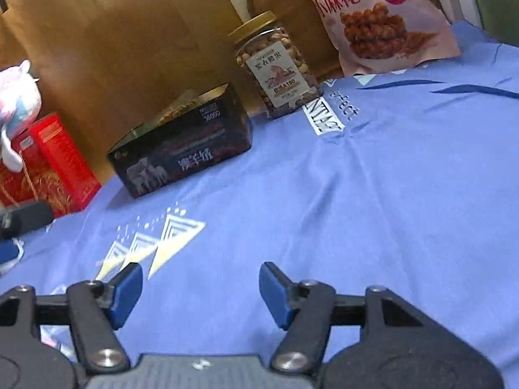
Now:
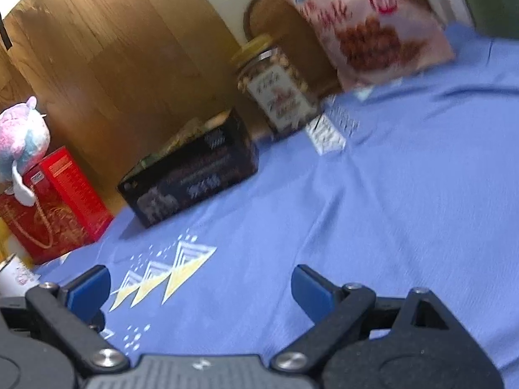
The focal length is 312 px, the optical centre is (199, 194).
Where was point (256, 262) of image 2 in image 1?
[247, 241]
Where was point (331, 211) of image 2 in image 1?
[326, 195]
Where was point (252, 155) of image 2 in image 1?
[247, 131]
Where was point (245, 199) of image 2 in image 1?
[237, 176]
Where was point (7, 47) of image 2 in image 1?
[3, 10]
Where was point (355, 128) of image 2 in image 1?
[354, 113]
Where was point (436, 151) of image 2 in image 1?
[436, 145]
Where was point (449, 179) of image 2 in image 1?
[448, 175]
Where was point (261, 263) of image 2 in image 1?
[252, 242]
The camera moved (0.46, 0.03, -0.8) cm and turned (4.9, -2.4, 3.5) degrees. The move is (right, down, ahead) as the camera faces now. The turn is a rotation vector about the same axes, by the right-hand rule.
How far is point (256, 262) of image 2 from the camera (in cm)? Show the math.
Match in image 1: (247, 241)
Lens distortion: small
Corrected for the turn = (247, 241) rotated by (-4.9, 2.4, -3.5) degrees = (265, 266)
Parallax in x = 265 − 256 = 9 px, too small to triangulate
Depth by eye ≈ 25.7 cm
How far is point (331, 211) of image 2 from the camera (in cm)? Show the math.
Match in image 1: (326, 195)
Lens distortion: too large to triangulate
Depth by eye ≈ 24.4 cm
